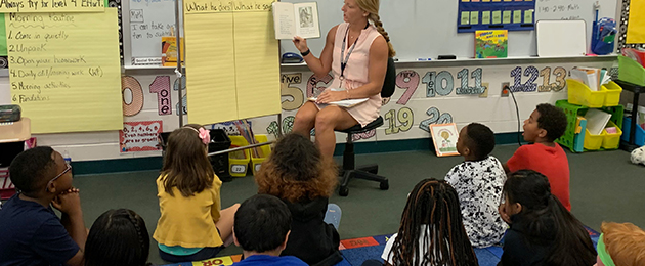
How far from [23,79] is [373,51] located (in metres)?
2.28

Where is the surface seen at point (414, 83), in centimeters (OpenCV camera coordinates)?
(72, -39, 541)

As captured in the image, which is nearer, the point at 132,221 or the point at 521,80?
the point at 132,221

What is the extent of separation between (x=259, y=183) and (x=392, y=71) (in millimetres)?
1734

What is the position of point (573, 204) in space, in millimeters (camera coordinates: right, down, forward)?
(1600, 453, 4336)

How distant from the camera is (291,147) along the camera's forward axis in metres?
3.00

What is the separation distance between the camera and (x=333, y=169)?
3.16m

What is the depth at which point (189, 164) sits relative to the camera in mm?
3175

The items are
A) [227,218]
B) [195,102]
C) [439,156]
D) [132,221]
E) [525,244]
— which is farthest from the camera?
[439,156]

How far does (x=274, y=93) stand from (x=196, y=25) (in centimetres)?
76

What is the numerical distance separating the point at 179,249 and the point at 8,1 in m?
2.15

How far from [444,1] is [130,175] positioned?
8.77 feet

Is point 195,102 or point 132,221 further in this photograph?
point 195,102

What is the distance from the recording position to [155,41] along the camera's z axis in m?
4.74

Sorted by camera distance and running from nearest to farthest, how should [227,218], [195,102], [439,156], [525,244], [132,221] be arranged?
[132,221] → [525,244] → [227,218] → [195,102] → [439,156]

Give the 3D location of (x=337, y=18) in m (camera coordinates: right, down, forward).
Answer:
(0.11, -0.84, 5.07)

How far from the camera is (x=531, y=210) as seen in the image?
2.55m

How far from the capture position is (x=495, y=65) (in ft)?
18.2

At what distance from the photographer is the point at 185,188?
3.16 metres

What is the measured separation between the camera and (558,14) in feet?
18.3

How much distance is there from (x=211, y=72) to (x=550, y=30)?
2936 millimetres

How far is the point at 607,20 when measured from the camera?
5638mm

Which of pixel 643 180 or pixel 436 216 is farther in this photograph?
pixel 643 180
